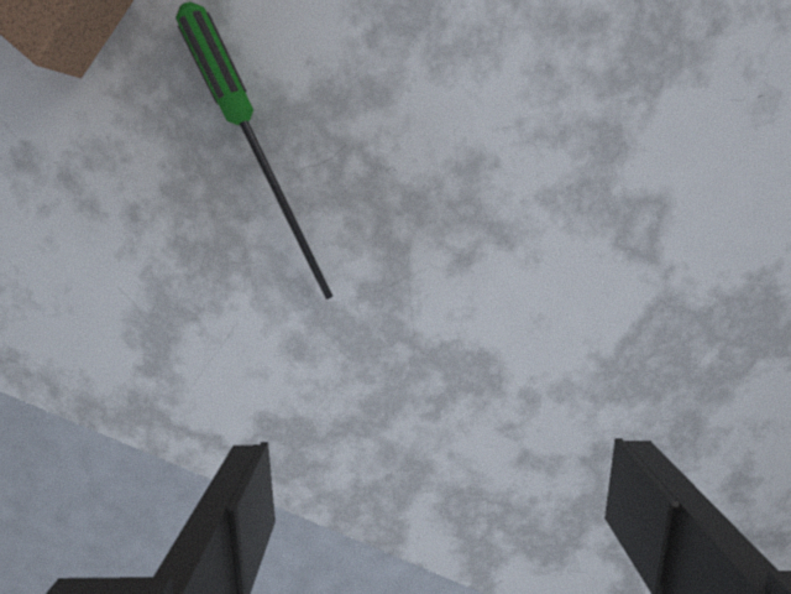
remaining stroke from the fingertips to the screwdriver at [235, 105] - 95 millimeters
remaining stroke from the fingertips to point [644, 115] - 104 millimeters
measured depth of point [319, 258] - 199 millimeters
fingertip distance (point [326, 11]) - 171 millimeters
left-right and up-down from the gripper axis to the screwdriver at [235, 105] - left by 71 millimeters, up by 95 millimeters
point [319, 258] vertical misalignment, end effector frame - up by 34 millimeters
wrist image vertical delta from the tool axis to point [644, 115] - up by 92 millimeters
